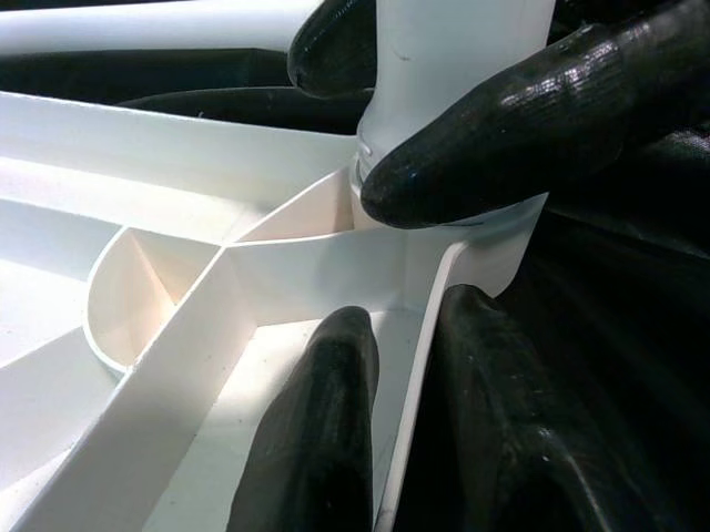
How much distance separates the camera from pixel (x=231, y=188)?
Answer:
189 millimetres.
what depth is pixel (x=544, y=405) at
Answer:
58 millimetres.
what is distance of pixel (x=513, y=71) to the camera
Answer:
79 millimetres.
